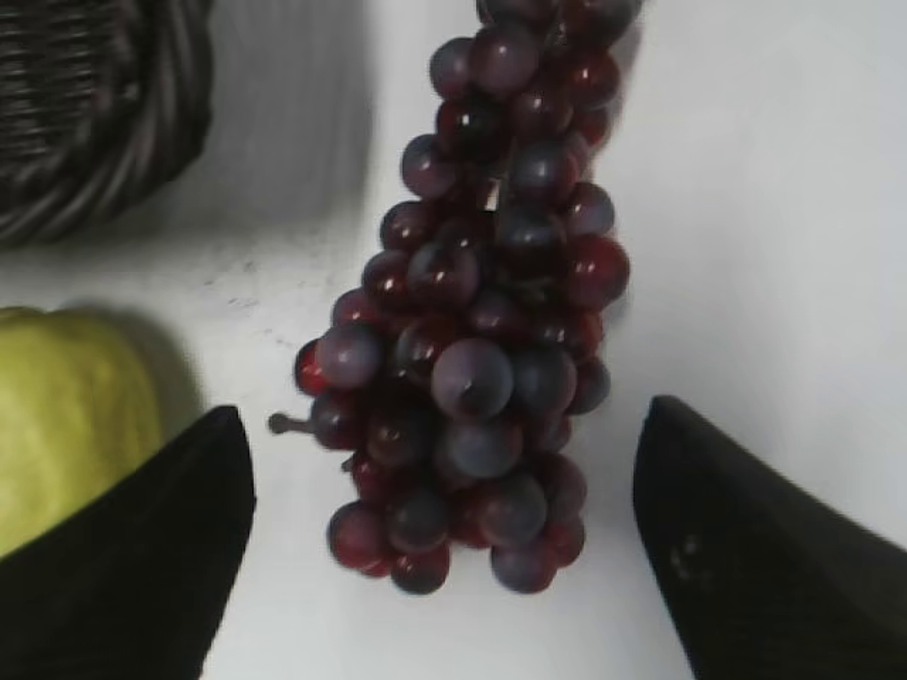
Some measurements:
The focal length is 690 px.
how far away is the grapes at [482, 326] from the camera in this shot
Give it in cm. 16.1 cm
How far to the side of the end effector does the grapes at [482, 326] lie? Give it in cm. 0.8 cm right
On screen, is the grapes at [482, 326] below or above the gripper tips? above
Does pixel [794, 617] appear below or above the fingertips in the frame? below
